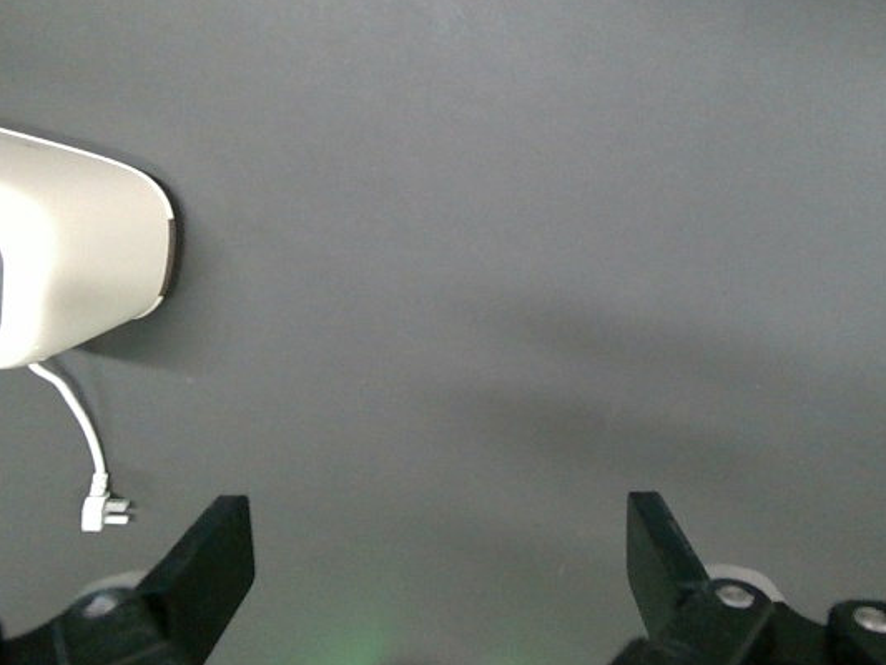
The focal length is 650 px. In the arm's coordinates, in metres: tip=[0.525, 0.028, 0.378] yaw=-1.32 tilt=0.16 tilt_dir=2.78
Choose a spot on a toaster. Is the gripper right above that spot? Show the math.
Toaster: at (45, 241)
Where the gripper would land: (511, 264)
Offset right in the image ≈ -0.288 m
Offset up in the image ≈ 0.046 m
Image right, in the arm's axes = (cos(yaw), sin(yaw)) = (cos(-1.32), sin(-1.32)) = (0.248, -0.969)
Image up, in the arm's axes = (-sin(yaw), cos(yaw)) = (0.969, 0.248)
Move = offset right × image right + offset up × image up = -0.288 × (0.248, -0.969) + 0.046 × (0.969, 0.248) = (-0.027, 0.290) m
Target = tip + move = (0.525, 0.028) + (-0.027, 0.290) = (0.498, 0.318) m
Distance to move = √((-0.027)² + 0.290²) = 0.291 m
Lined up (within 0.02 m)? 0.291 ≥ 0.02, so no
